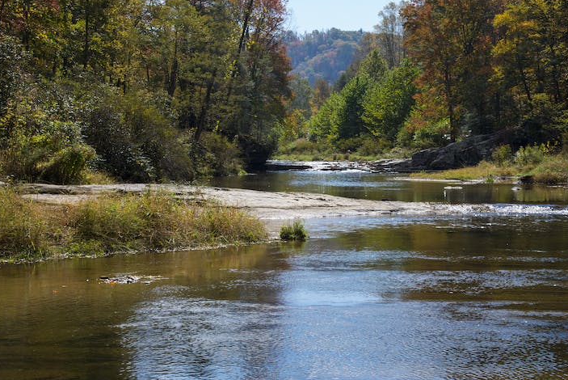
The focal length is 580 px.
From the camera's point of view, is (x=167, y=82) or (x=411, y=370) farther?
(x=167, y=82)

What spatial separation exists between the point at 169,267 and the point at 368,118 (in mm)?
63994

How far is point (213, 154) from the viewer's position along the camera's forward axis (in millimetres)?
34767

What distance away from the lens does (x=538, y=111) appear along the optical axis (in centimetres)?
3744

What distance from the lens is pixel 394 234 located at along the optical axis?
11997 mm

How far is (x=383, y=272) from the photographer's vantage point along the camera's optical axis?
7.93m

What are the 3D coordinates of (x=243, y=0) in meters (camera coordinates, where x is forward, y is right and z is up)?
(49.71, -3.41, 16.10)

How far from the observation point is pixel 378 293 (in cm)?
660

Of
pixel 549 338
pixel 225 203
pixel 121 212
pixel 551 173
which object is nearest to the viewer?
pixel 549 338

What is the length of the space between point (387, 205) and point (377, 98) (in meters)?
53.9

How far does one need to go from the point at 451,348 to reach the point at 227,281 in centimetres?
342

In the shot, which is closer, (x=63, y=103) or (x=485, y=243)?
(x=485, y=243)

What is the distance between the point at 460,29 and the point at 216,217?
39909 mm

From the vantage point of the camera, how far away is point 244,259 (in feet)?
29.7

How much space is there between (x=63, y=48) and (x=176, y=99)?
27.9 feet

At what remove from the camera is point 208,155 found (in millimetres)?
33774

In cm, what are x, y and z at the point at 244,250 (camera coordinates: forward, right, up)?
(1015, -69, -105)

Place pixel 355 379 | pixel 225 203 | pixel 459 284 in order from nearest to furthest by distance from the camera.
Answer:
pixel 355 379, pixel 459 284, pixel 225 203

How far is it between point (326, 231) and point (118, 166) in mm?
11151

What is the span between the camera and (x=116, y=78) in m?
31.1

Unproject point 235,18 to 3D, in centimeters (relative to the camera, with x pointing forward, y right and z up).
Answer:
(4318, -356, 1267)

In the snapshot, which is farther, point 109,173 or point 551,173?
point 551,173

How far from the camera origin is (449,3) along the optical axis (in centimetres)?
4494
